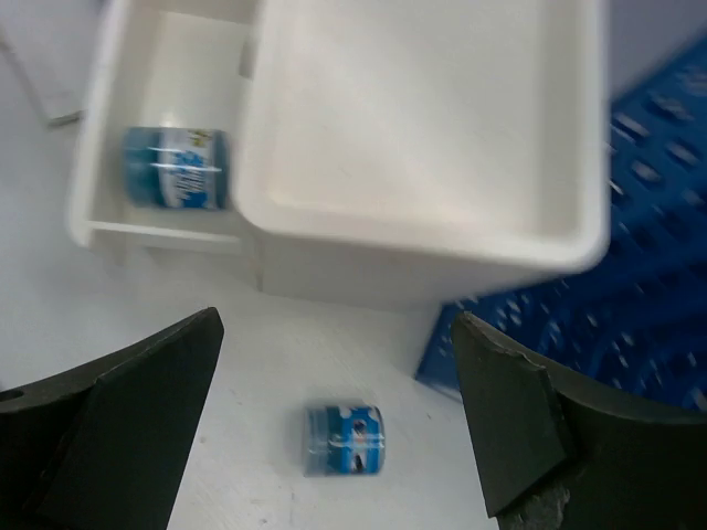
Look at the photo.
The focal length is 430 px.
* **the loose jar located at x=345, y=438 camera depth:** 15.3 inches.
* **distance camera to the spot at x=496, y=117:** 10.5 inches.
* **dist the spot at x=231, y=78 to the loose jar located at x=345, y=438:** 13.7 inches.
